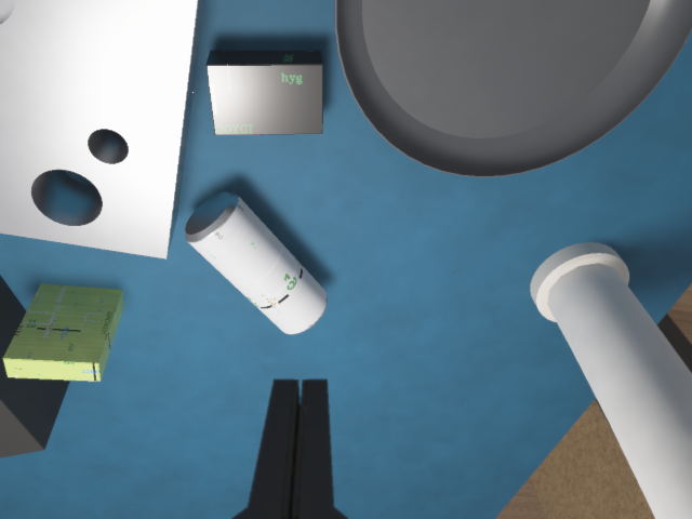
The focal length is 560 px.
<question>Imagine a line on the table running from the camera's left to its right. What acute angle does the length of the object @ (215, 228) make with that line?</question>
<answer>58°</answer>
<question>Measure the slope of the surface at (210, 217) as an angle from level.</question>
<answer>89°</answer>
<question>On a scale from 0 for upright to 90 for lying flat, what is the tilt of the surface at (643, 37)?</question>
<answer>57°</answer>
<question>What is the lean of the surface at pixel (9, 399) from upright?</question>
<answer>1°</answer>
